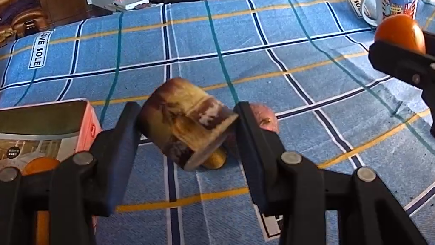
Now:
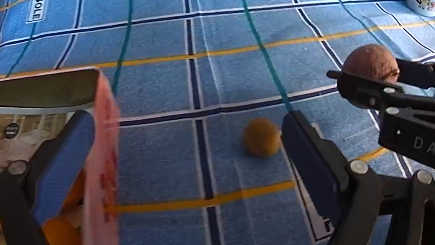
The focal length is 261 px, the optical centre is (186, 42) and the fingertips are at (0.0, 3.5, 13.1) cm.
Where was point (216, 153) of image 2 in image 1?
[181, 166]
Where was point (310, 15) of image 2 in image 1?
[278, 54]
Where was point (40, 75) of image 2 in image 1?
[40, 105]
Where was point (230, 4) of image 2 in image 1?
[205, 50]
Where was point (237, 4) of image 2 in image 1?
[211, 50]
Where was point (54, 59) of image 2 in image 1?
[52, 99]
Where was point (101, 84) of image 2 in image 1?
[88, 111]
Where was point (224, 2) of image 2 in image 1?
[200, 48]
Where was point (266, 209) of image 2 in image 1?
[221, 210]
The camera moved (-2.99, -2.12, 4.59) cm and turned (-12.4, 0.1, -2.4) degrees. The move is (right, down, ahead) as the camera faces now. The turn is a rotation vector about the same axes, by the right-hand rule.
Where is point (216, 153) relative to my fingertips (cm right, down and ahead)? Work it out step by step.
In image 1: (181, 166)
Lens distortion: too large to triangulate
Depth ~ 17.7 cm
Right of the camera ~ 2.2 cm
Down from the camera ~ 8.0 cm
Offset = (right, down, depth) - fingertips = (2.2, 8.0, 17.7) - (0.0, 3.5, 13.1) = (2.2, 4.5, 4.6) cm
Would closing now pinch that exact spot? no
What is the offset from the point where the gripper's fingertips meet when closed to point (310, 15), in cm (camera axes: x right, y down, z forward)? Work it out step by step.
In image 1: (278, 54)
Lens distortion: too large to triangulate
Depth ~ 32.4 cm
Right of the camera ~ 16.7 cm
Down from the camera ~ -3.7 cm
Offset = (right, down, depth) - fingertips = (16.7, -3.7, 32.4) - (0.0, 3.5, 13.1) = (16.7, -7.2, 19.3) cm
Would closing now pinch that exact spot? no
